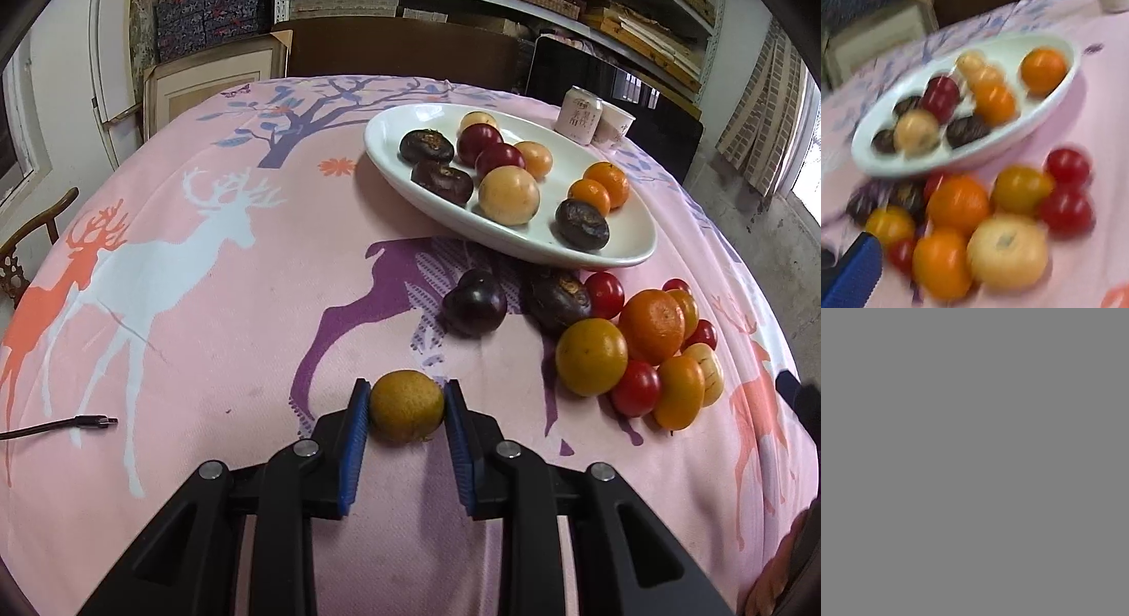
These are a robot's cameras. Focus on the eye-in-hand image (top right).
Query: Roughly how far is the pale yellow fruit located at column 1008, row 252 from the plate located at column 884, row 159 in the actual scene?
1. 91 mm 2. 139 mm 3. 322 mm 4. 211 mm
Result: 4.
Query: Can you tell whether the pale yellow fruit located at column 1008, row 252 is broader than 30 mm?
1. No 2. Yes
Result: 2.
Query: Report the depth value at the plate located at column 884, row 159.
1. 324 mm 2. 1135 mm 3. 607 mm
Result: 1.
Query: What's the distance to the pale yellow fruit located at column 1008, row 252 from the camera position?
1. 549 mm 2. 163 mm 3. 244 mm 4. 366 mm
Result: 2.
